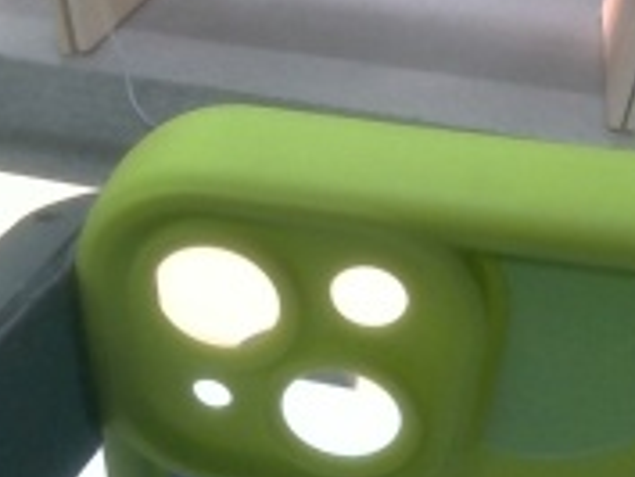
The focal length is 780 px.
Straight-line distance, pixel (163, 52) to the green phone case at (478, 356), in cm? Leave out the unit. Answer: 177.4
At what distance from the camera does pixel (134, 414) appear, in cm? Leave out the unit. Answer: 8.8
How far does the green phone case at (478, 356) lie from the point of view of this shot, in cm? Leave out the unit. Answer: 7.7
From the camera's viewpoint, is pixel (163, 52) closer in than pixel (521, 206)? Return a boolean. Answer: false
